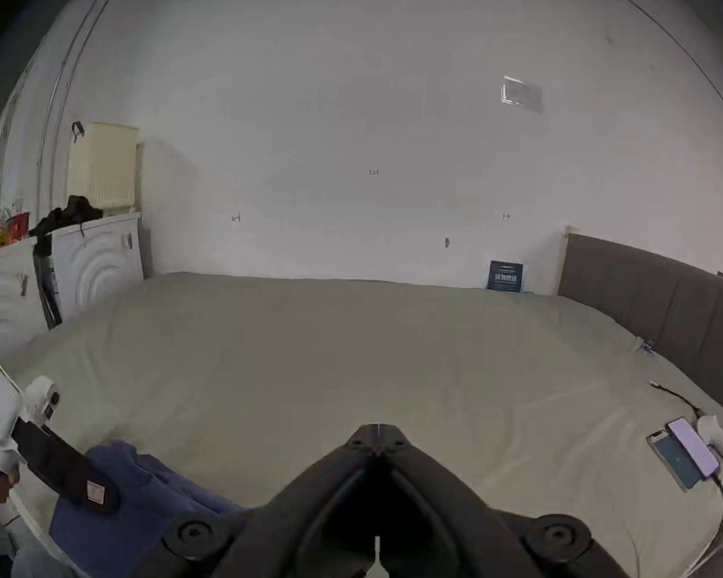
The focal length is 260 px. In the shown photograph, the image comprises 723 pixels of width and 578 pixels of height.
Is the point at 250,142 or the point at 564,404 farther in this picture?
the point at 250,142

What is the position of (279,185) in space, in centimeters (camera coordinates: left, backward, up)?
(37.1, -111.0, 46.9)

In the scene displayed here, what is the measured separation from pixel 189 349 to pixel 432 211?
3.342 feet

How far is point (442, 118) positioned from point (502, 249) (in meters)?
0.653

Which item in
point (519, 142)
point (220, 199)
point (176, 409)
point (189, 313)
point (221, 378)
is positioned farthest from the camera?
point (220, 199)

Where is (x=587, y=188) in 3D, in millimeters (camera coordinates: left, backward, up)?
(-1131, -954, 549)

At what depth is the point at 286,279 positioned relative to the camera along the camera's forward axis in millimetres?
1148

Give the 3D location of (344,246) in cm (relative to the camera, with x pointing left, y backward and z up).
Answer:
(7.8, -116.5, 18.8)

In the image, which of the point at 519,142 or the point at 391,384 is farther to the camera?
the point at 519,142

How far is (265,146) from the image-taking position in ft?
3.486

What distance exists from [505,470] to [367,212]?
1.045m

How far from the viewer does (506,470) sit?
246mm

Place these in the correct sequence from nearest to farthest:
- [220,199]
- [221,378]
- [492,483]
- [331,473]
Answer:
[331,473], [492,483], [221,378], [220,199]

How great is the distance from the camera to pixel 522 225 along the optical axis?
1059mm

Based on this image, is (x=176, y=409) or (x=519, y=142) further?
(x=519, y=142)

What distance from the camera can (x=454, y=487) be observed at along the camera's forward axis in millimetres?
57

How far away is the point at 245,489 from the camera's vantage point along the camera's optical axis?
22.2cm

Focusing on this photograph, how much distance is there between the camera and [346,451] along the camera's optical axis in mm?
84

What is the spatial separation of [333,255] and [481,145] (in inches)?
32.76

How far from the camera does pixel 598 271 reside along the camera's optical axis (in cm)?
75.0

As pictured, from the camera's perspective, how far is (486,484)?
23.2 centimetres

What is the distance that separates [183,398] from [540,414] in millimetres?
592

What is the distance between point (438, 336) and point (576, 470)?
1.395 ft
